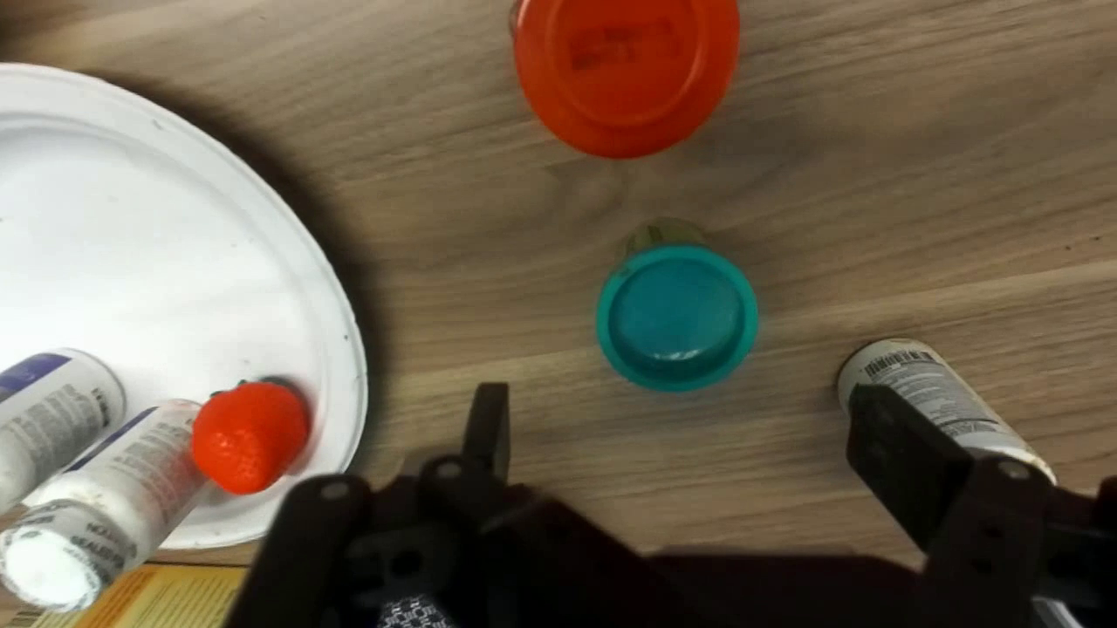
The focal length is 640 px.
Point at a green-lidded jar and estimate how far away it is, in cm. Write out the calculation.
Location: (678, 318)
Endpoints: (606, 279), (744, 357)
Span in pixels = √((744 − 606)² + (357 − 279)²) = 159 px
Real span ≈ 5.1 cm
Depth = focal length × real span / span in pixels = 640 × 5.1 / 159 = 20.5 cm
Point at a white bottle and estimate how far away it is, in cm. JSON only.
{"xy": [935, 393], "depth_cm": 21.7}
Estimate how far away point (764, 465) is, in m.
0.286
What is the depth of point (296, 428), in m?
0.270
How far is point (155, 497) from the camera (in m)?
0.252
